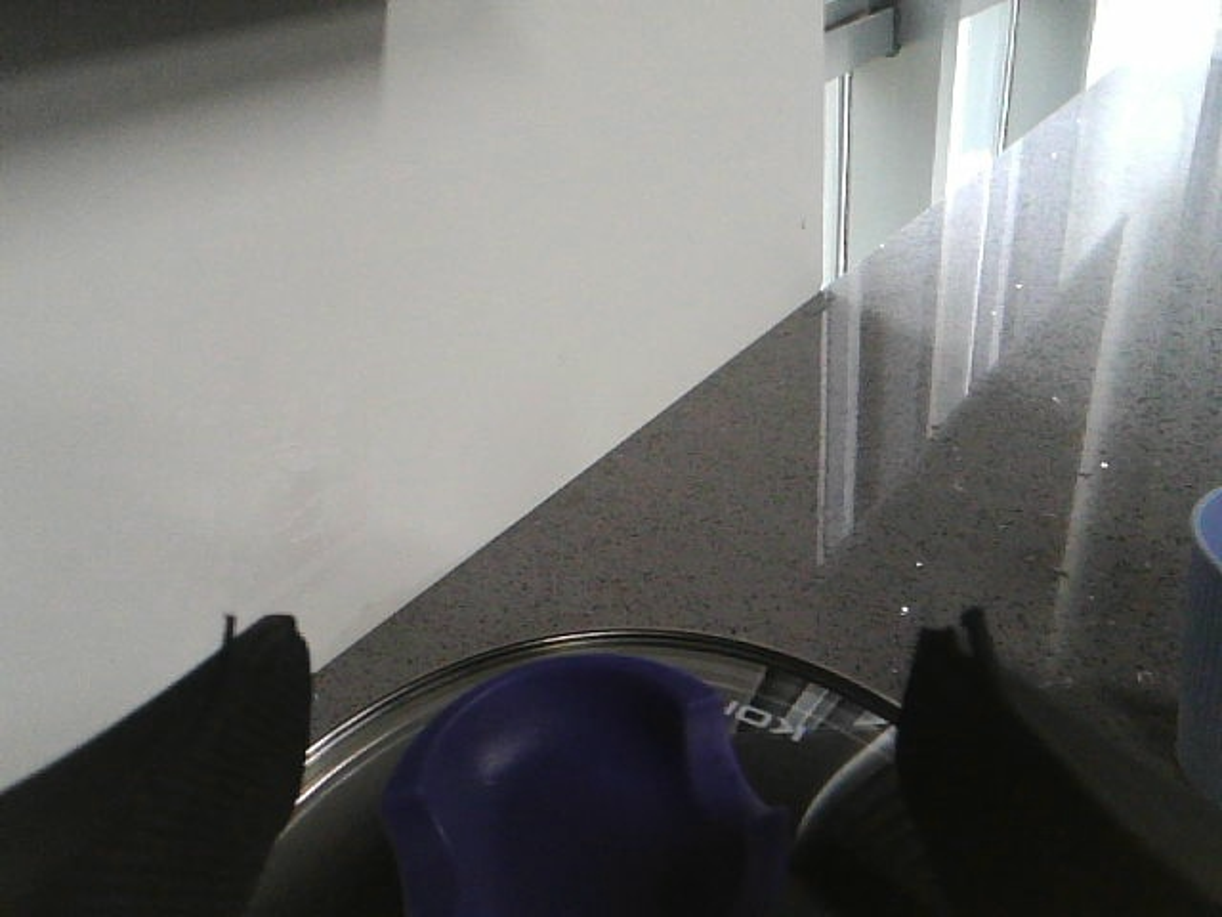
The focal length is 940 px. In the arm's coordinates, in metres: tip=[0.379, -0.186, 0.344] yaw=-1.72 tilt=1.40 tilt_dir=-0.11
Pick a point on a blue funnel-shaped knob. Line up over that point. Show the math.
Blue funnel-shaped knob: pixel (579, 788)
Going straight down, the gripper lands at: (645, 870)
Offset right in the image ≈ -0.010 m
Offset up in the image ≈ 0.014 m
Image right, in the arm's axes = (cos(yaw), sin(yaw)) = (cos(-1.72), sin(-1.72)) = (-0.149, -0.989)
Image up, in the arm's axes = (-sin(yaw), cos(yaw)) = (0.989, -0.149)
Move = offset right * image right + offset up * image up = -0.010 * (-0.149, -0.989) + 0.014 * (0.989, -0.149) = (0.015, 0.008) m
Target = tip + move = (0.379, -0.186) + (0.015, 0.008) = (0.394, -0.178) m
Length of the move = sqrt(0.015^2 + 0.008^2) = 0.017 m
Lined up to begin with (within 0.02 m)? 0.017 < 0.02, so yes
